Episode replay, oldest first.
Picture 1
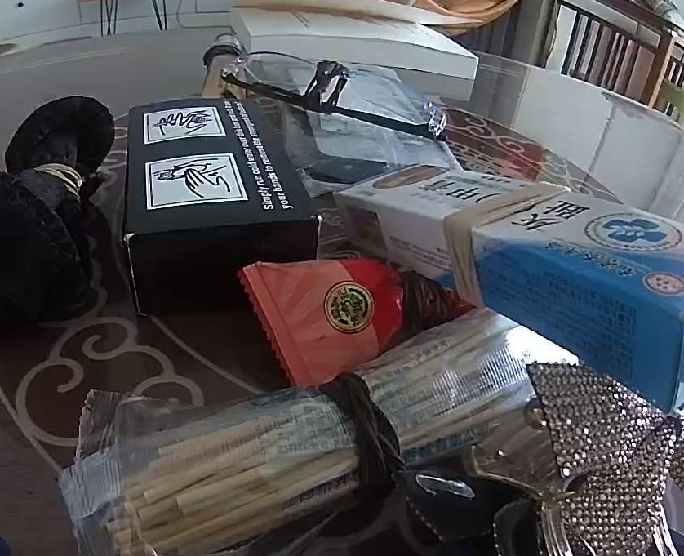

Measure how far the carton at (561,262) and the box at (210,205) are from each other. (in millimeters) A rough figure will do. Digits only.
99
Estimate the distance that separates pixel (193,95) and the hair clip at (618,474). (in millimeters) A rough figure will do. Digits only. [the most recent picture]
308
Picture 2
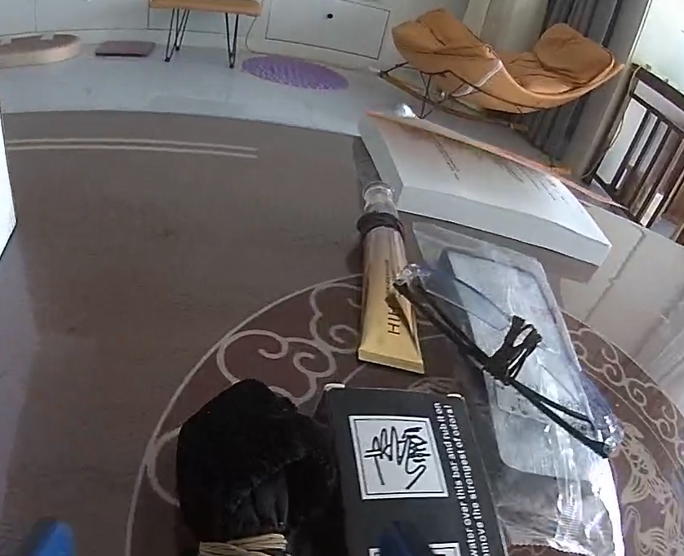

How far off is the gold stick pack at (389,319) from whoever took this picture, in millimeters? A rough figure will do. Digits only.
249
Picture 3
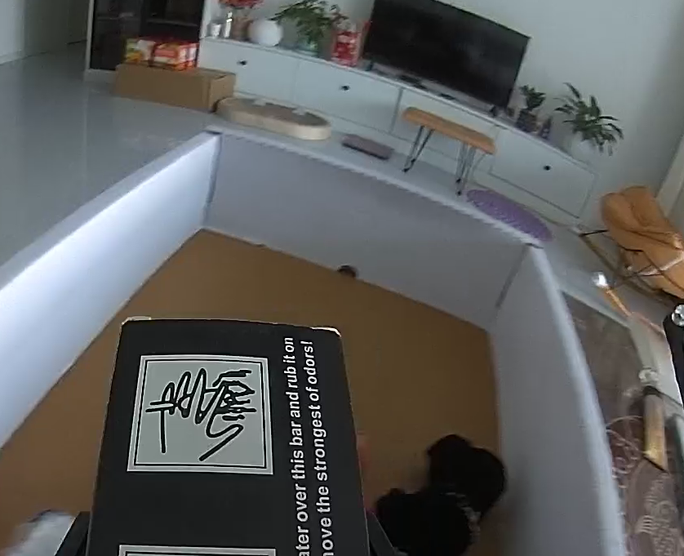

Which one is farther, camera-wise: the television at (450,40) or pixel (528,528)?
television at (450,40)
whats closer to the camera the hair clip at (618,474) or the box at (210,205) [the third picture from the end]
hair clip
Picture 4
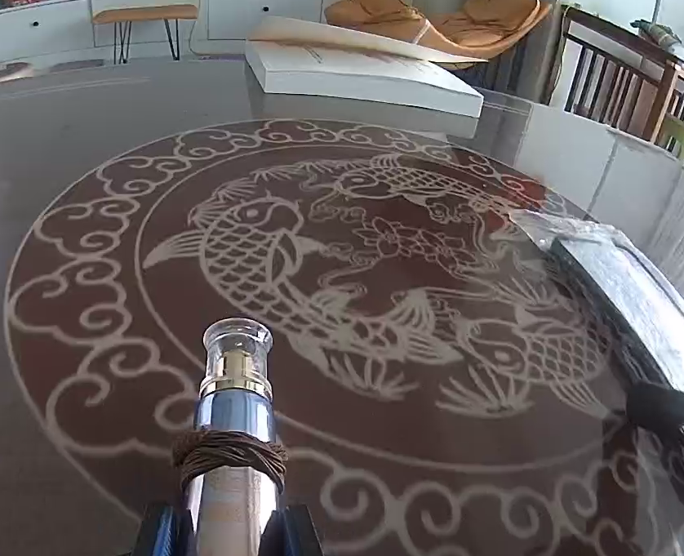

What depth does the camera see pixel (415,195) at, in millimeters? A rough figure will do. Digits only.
297
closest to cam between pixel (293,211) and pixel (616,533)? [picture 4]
pixel (616,533)
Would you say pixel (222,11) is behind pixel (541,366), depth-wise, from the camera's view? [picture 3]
yes
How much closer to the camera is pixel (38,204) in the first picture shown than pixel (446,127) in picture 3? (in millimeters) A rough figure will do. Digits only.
2428
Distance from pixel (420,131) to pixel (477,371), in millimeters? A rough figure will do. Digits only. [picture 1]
150
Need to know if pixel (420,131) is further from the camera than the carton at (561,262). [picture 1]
yes
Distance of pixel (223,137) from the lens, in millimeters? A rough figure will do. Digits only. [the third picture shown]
422
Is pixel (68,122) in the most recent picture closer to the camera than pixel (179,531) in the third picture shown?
no
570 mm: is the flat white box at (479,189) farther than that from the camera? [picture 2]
no
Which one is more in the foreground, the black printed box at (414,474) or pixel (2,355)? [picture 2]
black printed box at (414,474)
